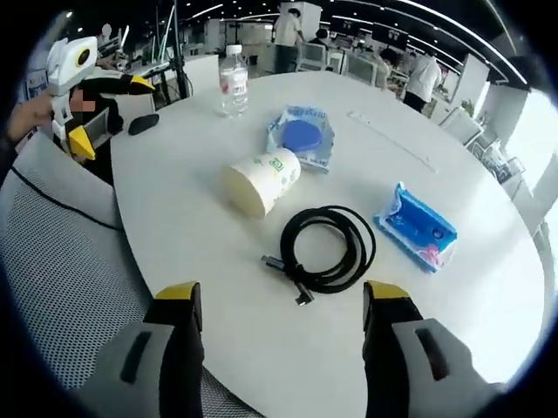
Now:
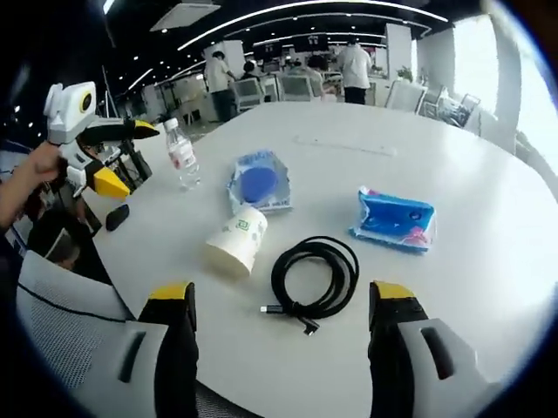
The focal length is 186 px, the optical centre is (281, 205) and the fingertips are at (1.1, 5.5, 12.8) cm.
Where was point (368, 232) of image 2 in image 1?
[391, 227]
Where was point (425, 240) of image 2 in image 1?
[437, 262]
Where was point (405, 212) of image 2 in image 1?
[431, 225]
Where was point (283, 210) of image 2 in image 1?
[319, 169]
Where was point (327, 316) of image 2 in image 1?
[325, 292]
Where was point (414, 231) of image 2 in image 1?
[431, 247]
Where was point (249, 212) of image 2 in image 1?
[287, 156]
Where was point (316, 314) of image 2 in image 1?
[315, 286]
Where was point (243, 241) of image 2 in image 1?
[271, 180]
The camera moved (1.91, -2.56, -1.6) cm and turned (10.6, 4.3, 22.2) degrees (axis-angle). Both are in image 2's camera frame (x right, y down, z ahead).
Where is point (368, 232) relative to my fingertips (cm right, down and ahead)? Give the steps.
Same point in image 1: (391, 227)
Lens distortion: too large to triangulate
Depth by eye: about 25.2 cm
Right of the camera: about 12.9 cm
Down from the camera: about 3.9 cm
Offset = (right, down, depth) - fingertips = (12.9, 3.9, 25.2) - (1.1, 5.5, 12.8) = (11.8, -1.6, 12.4) cm
Between the fingers? no
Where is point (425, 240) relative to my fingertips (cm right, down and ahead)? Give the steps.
Same point in image 1: (437, 262)
Lens distortion: too large to triangulate
Depth by eye: about 21.2 cm
Right of the camera: about 21.6 cm
Down from the camera: about 5.3 cm
Offset = (right, down, depth) - fingertips = (21.6, 5.3, 21.2) - (1.1, 5.5, 12.8) = (20.5, -0.2, 8.4) cm
Between the fingers? no
